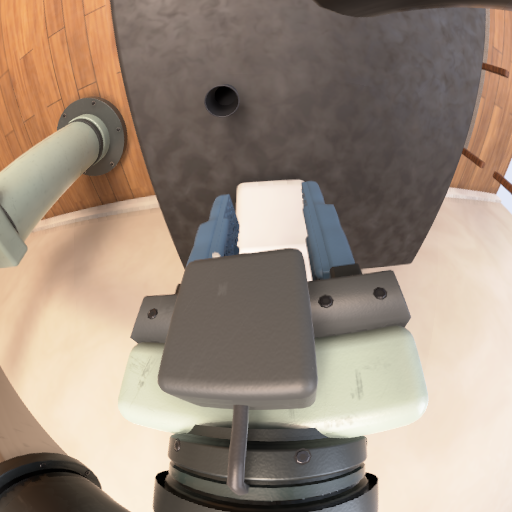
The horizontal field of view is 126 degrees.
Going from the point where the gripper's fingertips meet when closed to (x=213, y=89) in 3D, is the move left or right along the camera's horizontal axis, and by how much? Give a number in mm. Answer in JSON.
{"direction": "left", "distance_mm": 73}

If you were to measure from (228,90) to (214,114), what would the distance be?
82 mm

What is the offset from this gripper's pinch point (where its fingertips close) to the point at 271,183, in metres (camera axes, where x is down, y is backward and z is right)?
(-0.114, -0.306, 0.023)

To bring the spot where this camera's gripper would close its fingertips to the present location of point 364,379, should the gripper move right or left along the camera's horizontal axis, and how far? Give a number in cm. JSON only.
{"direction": "right", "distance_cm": 1.9}

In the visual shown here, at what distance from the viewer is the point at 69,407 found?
496 millimetres

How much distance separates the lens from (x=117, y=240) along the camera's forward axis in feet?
3.518

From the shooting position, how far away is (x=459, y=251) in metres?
0.884

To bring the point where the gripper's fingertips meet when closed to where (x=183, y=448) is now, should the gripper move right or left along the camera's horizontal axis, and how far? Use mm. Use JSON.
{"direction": "left", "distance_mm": 26}

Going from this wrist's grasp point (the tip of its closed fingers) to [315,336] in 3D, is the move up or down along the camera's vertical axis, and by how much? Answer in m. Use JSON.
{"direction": "down", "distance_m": 0.058}

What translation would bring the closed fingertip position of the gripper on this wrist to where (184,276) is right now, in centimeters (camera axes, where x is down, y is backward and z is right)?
(4.0, 9.7, -2.7)

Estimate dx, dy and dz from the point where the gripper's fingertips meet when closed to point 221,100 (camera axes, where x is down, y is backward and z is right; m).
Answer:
(-0.239, -0.189, -0.069)

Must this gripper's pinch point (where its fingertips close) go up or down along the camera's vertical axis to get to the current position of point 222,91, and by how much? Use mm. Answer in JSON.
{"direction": "up", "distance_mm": 251}

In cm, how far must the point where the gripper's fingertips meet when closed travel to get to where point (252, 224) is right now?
21.8

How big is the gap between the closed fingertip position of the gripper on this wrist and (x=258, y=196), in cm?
28.5

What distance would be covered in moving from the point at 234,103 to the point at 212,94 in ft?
0.133

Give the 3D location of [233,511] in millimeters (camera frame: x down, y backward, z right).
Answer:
(52, -26, -5)

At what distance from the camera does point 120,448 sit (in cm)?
43.5

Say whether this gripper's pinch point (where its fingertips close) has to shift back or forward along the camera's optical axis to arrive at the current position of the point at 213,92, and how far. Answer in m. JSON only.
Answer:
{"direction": "forward", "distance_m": 0.161}

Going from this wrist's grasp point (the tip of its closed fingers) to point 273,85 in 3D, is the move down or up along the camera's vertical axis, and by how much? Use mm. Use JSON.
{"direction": "up", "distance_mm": 267}
